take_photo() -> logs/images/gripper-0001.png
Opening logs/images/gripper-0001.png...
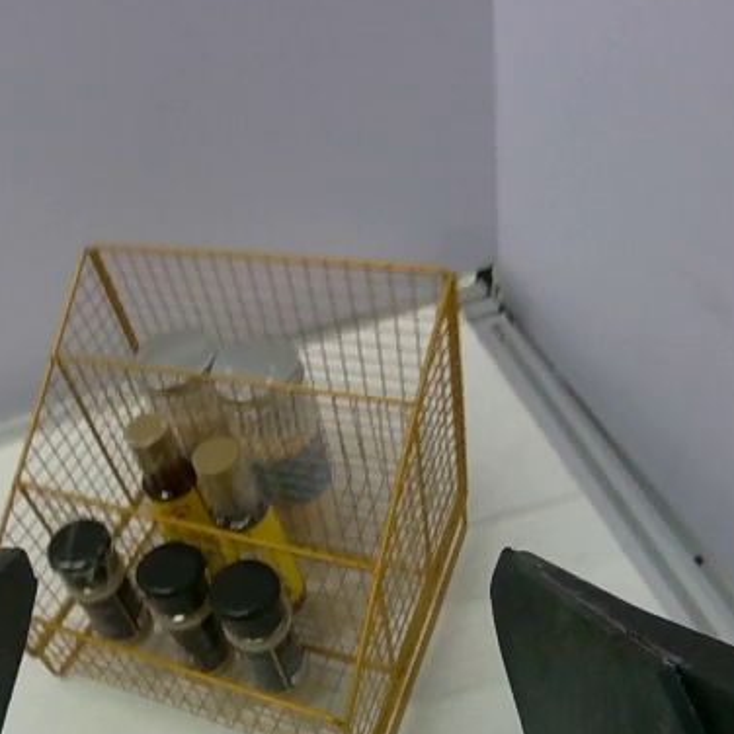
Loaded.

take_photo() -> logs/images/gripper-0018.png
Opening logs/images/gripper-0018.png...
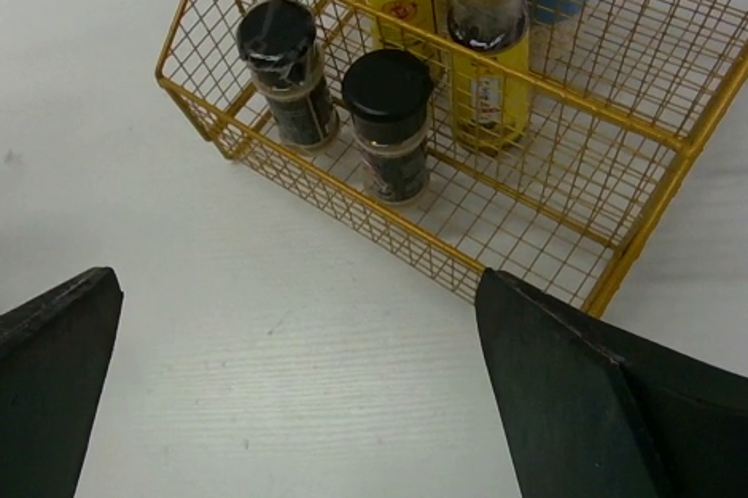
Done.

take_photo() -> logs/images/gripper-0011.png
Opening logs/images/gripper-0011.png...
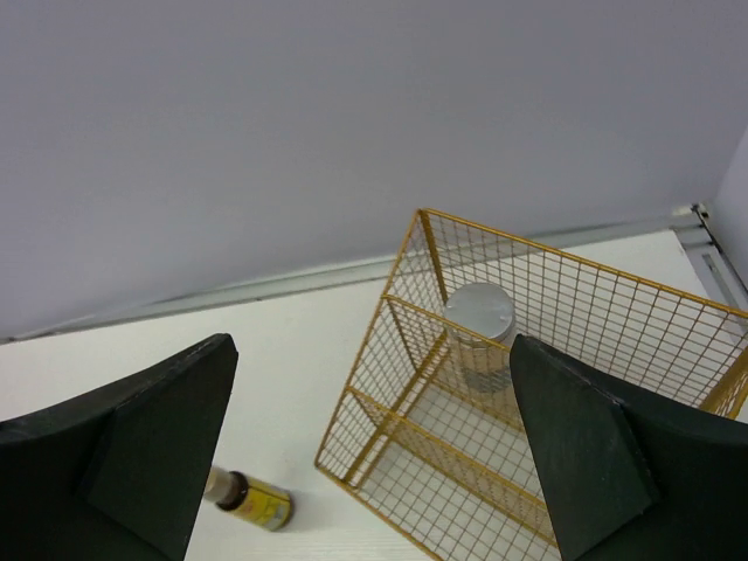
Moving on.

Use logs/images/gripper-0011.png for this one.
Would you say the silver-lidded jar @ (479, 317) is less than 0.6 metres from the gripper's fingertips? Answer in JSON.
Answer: {"result": true}
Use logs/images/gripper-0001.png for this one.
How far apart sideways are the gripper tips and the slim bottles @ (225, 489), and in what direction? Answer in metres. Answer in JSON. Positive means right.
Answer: {"right_m": -0.019}
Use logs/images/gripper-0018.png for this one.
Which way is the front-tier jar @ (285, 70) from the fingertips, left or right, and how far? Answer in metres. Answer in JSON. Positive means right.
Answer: {"right_m": -0.005}
